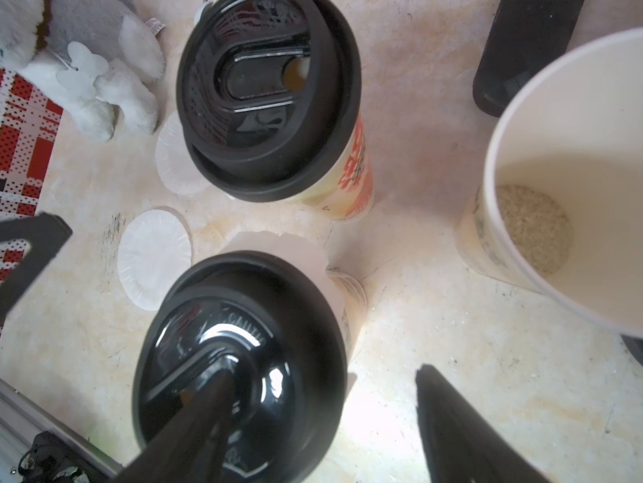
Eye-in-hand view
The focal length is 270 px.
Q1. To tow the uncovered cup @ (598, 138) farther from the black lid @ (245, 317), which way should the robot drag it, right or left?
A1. right

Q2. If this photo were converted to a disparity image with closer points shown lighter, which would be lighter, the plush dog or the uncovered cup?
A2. the uncovered cup

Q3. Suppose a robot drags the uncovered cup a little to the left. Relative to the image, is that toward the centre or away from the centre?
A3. toward the centre

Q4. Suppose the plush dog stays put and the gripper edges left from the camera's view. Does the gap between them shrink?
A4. yes

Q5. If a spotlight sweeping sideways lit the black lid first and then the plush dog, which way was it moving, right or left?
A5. left

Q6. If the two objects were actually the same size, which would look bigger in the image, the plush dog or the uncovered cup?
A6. the uncovered cup

